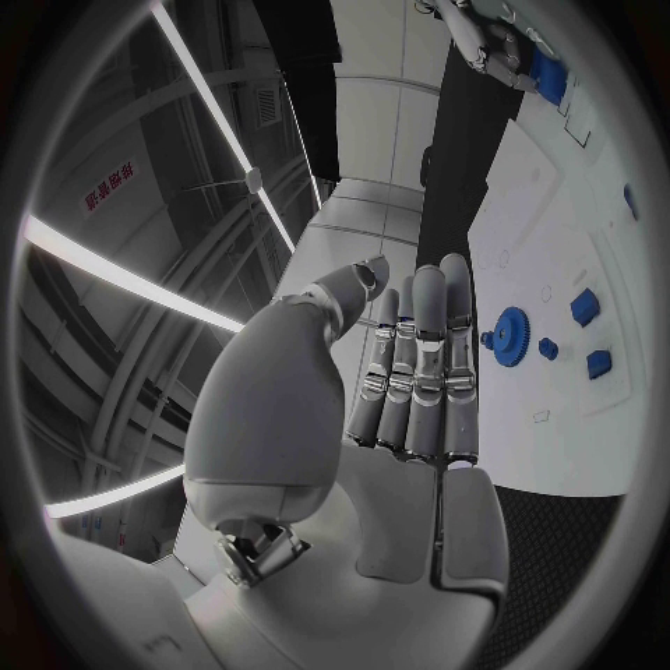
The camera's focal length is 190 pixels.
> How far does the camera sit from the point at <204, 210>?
About 1.97 m
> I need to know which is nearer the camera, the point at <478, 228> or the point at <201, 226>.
The point at <478, 228>
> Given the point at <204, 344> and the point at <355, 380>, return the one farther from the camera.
The point at <204, 344>
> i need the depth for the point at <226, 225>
About 1.93 m
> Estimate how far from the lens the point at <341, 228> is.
About 1.94 m
